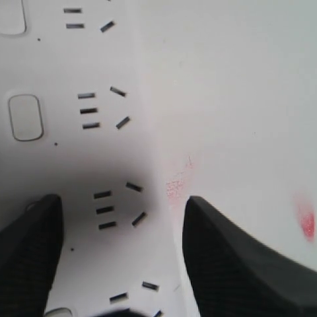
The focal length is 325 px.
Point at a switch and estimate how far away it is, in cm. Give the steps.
Pixel: (26, 117)
Opposite edges: (23, 94), (28, 140)
Size in the image = sqrt((28 - 23)^2 + (140 - 94)^2) = 46 px
Actual size: about 1.7 cm
Depth = focal length * actual size / size in the image = 325 * 1.7 / 46 = 12.0 cm
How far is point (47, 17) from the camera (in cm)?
12.9
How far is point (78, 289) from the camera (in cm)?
13.0
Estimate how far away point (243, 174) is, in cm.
19.7
